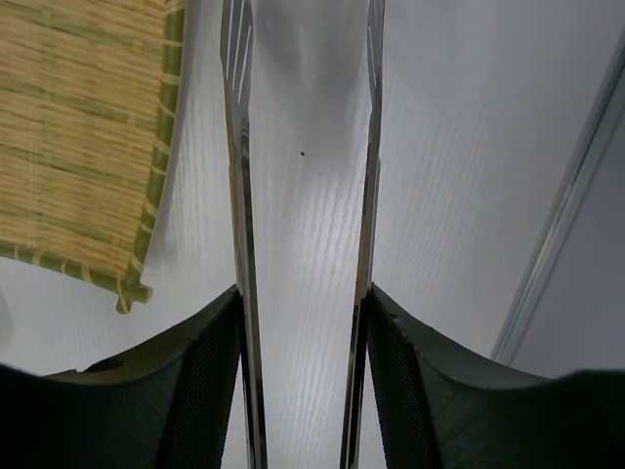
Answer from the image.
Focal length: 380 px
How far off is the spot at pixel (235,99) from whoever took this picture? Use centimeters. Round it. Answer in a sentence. Relative to the camera, the spot at pixel (235,99) sits at a depth of 19 cm.
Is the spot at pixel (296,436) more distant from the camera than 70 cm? no
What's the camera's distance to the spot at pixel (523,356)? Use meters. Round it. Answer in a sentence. From the lens, the spot at pixel (523,356) is about 0.28 m away.
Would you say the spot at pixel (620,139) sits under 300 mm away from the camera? yes
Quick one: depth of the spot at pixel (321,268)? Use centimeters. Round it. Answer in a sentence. The distance between the lens and the spot at pixel (321,268) is 24 cm.
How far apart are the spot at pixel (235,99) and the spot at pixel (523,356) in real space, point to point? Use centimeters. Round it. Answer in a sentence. As the crow flies, the spot at pixel (235,99) to the spot at pixel (523,356) is 26 cm.
